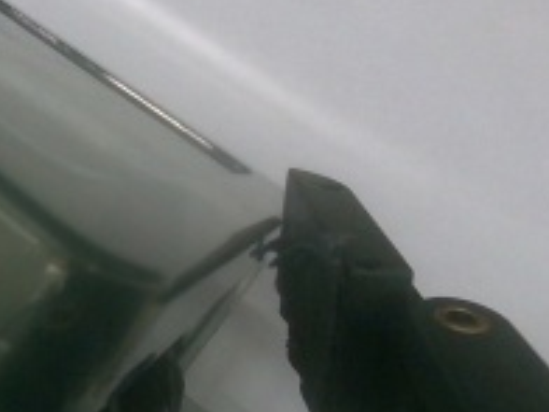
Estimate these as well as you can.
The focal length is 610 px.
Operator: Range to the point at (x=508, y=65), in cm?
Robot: Roughly 26.3 centimetres.
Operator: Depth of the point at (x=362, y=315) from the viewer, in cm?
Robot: Roughly 8.0 centimetres.
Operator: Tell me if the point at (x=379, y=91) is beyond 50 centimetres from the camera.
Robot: No.
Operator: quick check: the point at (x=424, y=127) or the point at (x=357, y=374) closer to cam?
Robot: The point at (x=357, y=374).
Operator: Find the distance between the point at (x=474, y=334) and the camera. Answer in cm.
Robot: Roughly 7.4 centimetres.
